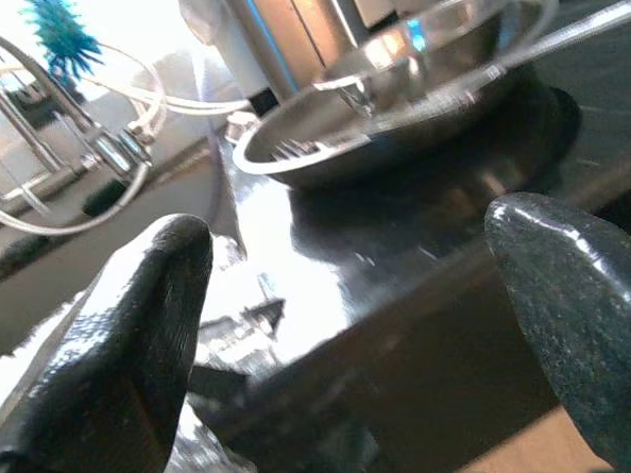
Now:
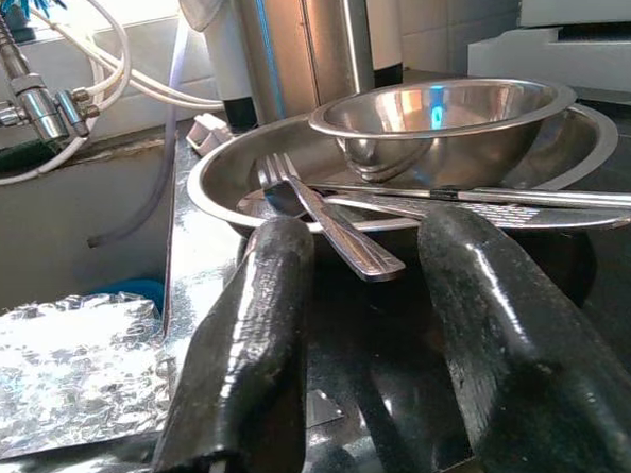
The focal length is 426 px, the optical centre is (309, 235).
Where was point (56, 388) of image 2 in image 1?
hidden
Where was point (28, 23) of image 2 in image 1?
[78, 89]
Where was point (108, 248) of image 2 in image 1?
hidden
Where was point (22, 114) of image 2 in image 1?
[99, 158]
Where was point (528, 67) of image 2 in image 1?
out of view
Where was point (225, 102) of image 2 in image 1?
[249, 98]
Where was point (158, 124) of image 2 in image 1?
[201, 138]
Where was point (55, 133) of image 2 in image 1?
[126, 165]
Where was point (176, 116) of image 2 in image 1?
[213, 125]
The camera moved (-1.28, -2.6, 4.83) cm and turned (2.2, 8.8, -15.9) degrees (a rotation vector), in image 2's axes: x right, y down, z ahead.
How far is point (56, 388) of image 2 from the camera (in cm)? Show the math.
Match in image 1: hidden, so can't triangulate
Depth by eye ≈ 11.0 cm
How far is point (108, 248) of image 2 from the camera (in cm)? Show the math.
Match in image 1: hidden, so can't triangulate
Depth by eye ≈ 52.8 cm
